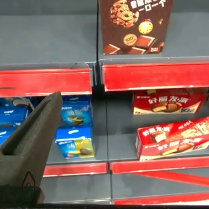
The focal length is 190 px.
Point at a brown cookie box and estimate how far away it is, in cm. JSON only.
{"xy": [134, 24], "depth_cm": 25.0}
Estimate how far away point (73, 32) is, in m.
0.326
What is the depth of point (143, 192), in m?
0.879
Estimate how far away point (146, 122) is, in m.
0.699
